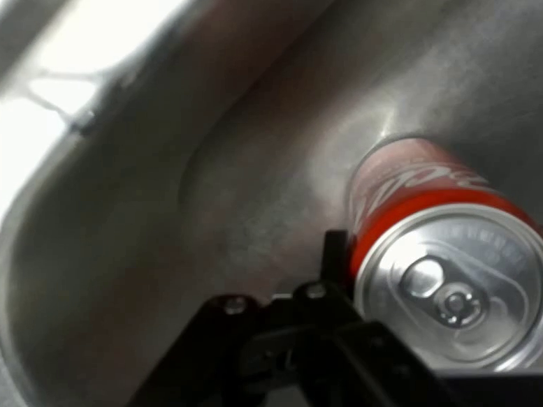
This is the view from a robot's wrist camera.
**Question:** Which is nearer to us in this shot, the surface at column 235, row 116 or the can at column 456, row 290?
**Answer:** can at column 456, row 290

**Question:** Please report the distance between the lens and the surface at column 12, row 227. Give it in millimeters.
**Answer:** 119

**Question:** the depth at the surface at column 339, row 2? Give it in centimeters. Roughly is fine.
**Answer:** 21

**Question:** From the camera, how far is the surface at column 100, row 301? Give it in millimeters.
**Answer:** 163

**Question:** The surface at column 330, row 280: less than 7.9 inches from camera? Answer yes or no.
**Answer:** yes

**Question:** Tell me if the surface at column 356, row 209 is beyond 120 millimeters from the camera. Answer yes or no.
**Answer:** yes

